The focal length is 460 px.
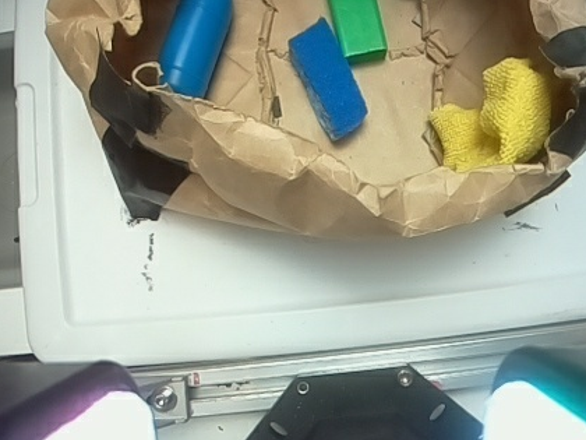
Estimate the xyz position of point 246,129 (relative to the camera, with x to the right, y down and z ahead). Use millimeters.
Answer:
(-20, -40, 202)

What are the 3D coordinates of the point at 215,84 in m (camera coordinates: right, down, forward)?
(-0.053, -0.093, 0.316)

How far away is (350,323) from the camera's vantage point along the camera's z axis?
0.290m

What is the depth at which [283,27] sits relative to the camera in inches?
12.52

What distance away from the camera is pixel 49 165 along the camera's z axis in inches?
12.38

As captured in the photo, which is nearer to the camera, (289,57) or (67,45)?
(67,45)

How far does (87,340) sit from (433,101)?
27.6 cm

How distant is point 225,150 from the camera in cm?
20.1

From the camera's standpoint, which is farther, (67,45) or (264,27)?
(264,27)

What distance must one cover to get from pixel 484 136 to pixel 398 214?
0.346 feet

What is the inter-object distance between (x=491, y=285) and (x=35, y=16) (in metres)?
0.378

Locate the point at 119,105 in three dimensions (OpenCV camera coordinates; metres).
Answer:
(-0.081, -0.053, 0.213)

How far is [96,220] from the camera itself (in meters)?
0.308

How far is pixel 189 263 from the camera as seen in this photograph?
0.988 ft

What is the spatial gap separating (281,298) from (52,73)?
227 millimetres

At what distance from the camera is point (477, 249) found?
0.291 m

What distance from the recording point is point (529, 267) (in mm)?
288

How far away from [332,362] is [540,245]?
15.4 cm

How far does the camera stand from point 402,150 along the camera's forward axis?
0.976 feet

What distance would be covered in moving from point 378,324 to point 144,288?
154mm
